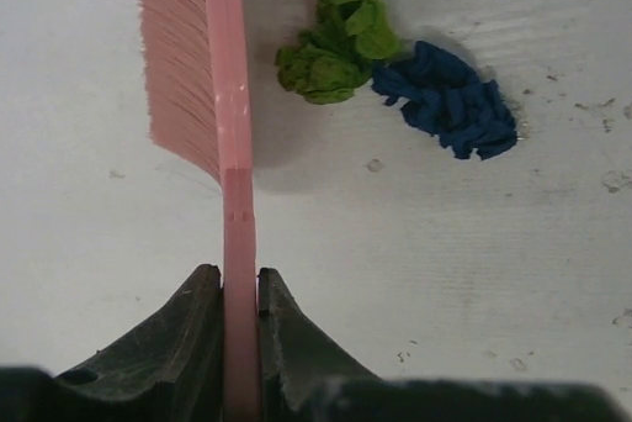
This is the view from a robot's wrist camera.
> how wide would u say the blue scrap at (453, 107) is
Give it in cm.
2.8
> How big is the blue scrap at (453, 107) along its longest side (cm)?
5.6
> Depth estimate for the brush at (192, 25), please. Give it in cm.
18.9
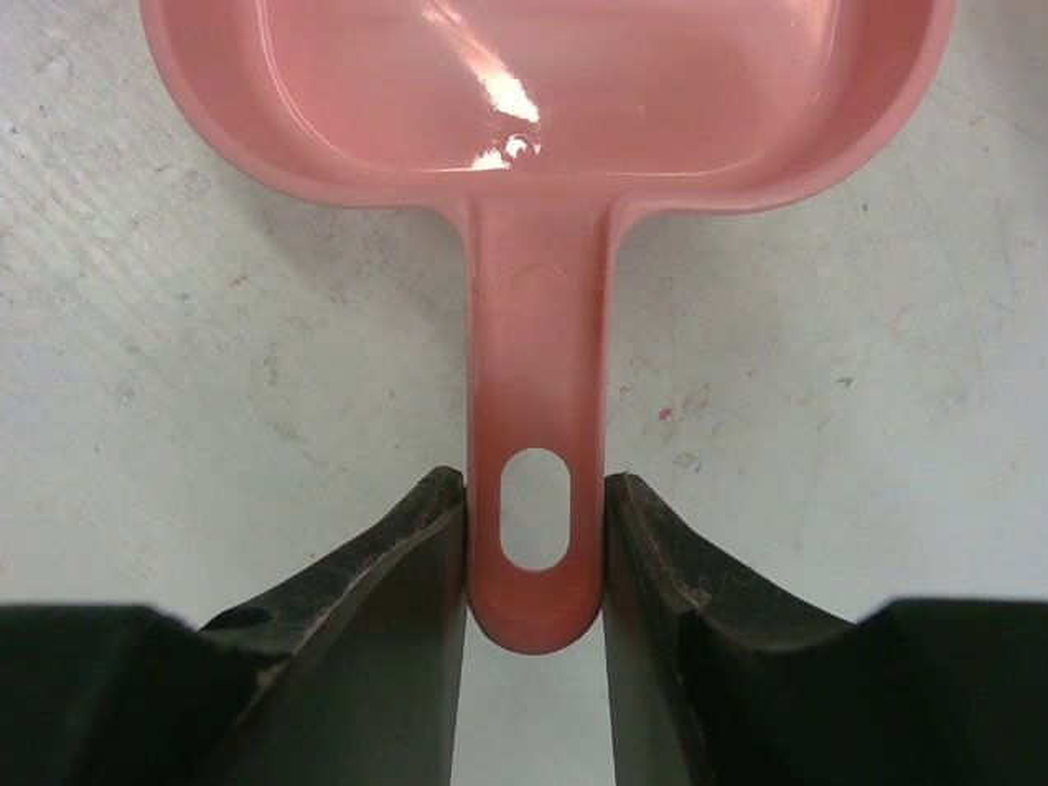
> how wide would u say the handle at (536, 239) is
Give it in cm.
2.4
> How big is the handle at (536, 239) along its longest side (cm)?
8.2
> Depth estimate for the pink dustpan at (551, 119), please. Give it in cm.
15.0
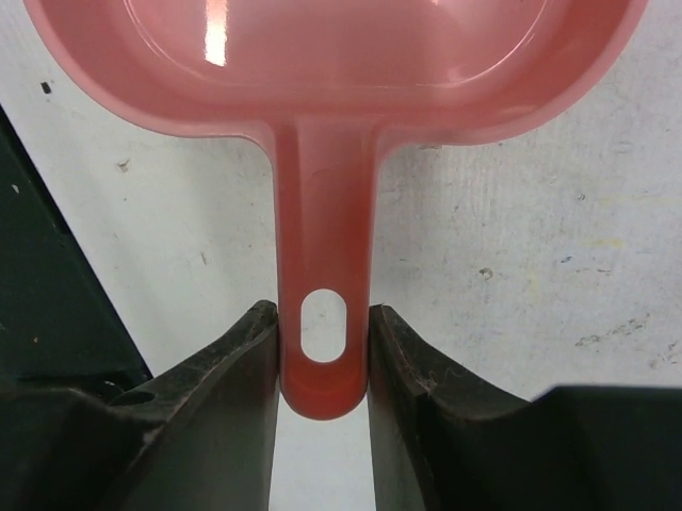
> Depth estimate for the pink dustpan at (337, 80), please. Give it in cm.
13.6
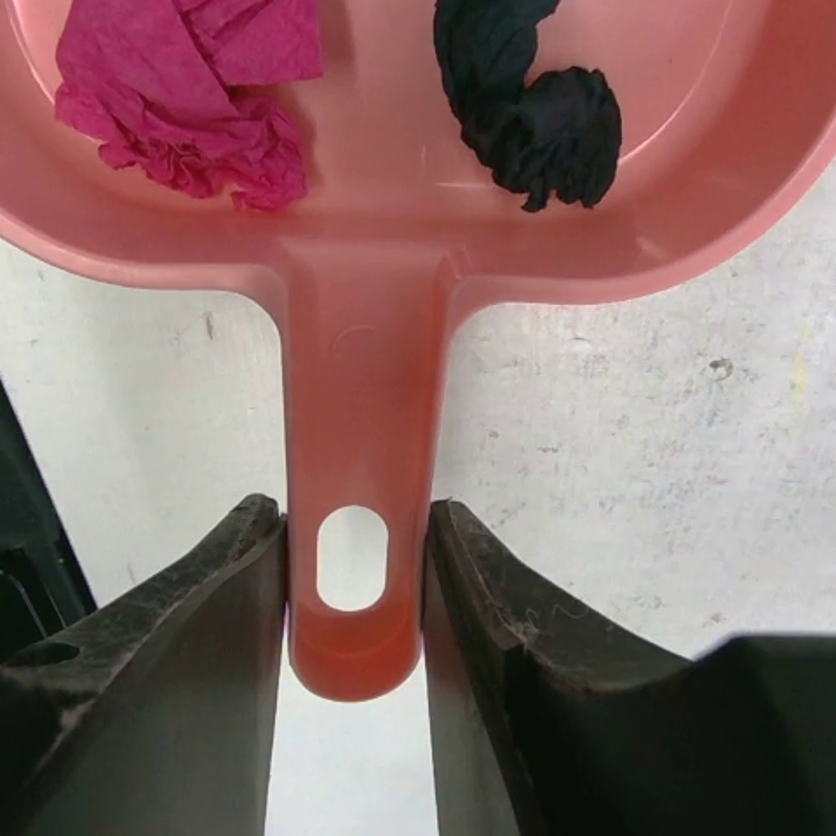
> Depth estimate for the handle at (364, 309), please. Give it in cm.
12.0
